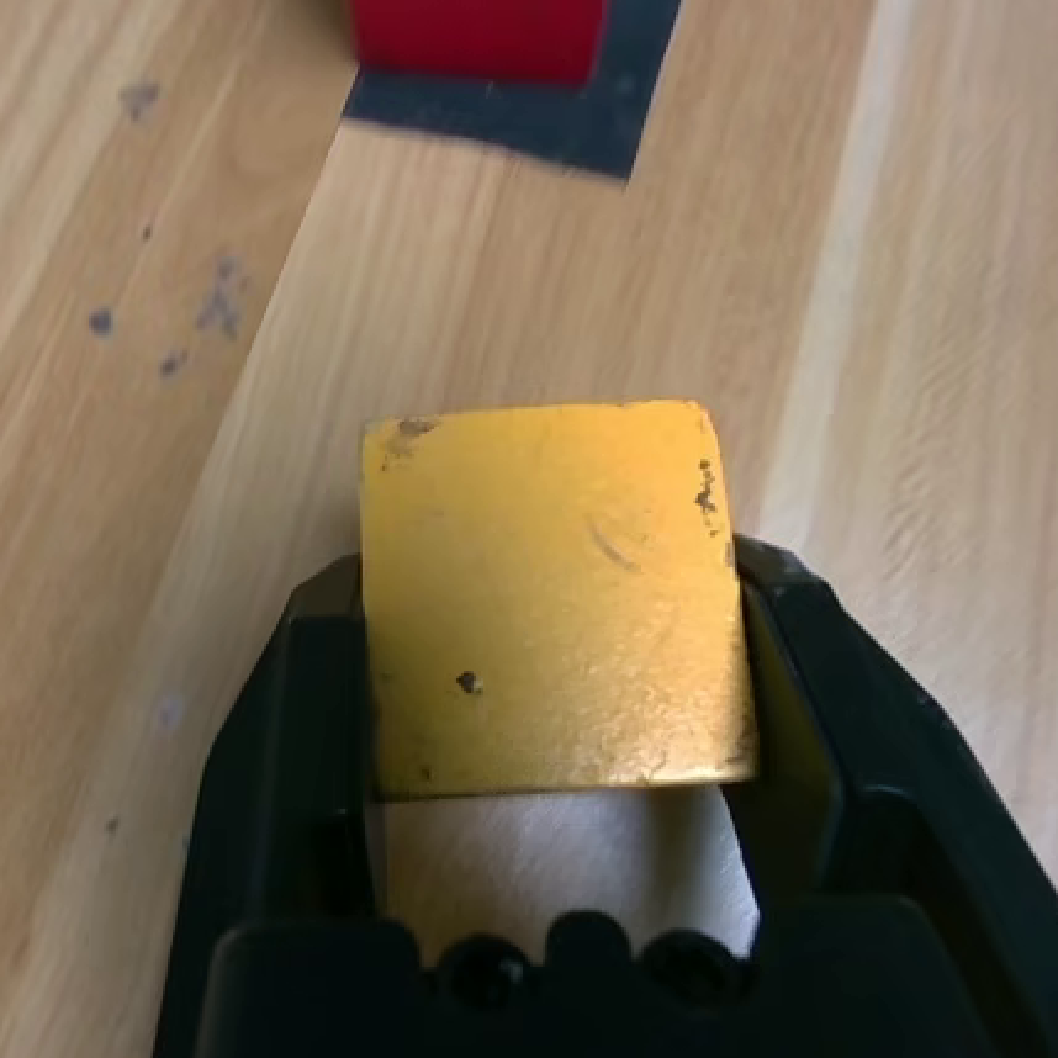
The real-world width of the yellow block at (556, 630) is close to 39 millimetres.
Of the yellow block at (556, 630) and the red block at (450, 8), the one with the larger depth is the red block.
